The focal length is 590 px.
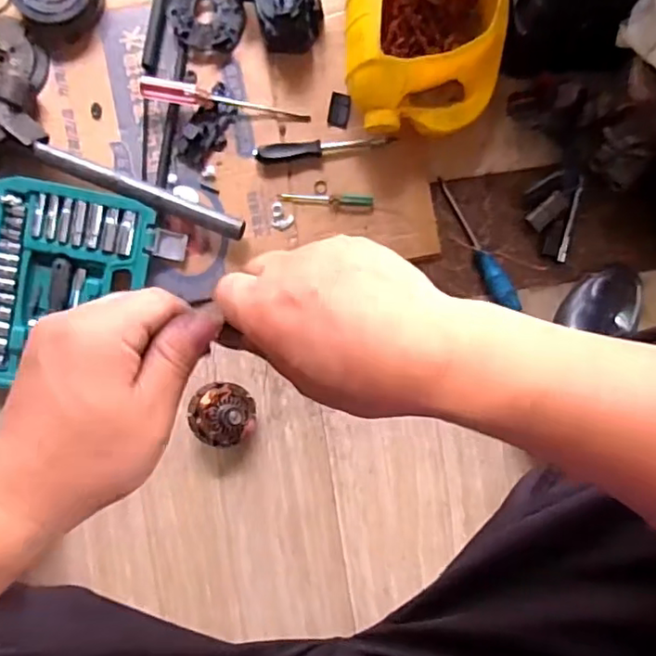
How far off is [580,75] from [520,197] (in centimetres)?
15.6

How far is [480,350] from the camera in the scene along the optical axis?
0.24 meters

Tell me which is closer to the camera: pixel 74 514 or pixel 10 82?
pixel 74 514

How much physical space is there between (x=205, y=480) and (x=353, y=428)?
20.3 cm

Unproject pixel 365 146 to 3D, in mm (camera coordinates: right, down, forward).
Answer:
(47, -222, 748)

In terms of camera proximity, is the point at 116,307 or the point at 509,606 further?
the point at 509,606

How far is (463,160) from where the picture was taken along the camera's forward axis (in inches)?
30.08

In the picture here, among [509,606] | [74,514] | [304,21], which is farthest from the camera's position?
[304,21]

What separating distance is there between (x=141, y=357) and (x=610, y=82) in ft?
2.21

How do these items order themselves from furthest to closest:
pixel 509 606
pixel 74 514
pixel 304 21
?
pixel 304 21 > pixel 509 606 > pixel 74 514

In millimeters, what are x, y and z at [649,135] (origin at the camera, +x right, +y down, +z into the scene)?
(352, -207, 652)

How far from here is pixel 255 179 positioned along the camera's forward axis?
0.75m

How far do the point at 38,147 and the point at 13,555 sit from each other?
0.61 meters

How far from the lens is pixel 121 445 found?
0.830 ft

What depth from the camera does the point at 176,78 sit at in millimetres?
759

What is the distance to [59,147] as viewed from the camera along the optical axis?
0.75m

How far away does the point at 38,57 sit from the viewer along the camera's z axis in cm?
76.6

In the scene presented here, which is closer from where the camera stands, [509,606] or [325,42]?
[509,606]

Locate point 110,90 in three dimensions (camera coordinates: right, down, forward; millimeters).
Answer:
(-269, -292, 770)

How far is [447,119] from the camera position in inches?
27.74

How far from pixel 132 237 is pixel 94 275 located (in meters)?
0.07

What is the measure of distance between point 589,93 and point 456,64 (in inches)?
7.05

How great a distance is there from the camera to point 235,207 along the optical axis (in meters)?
0.75
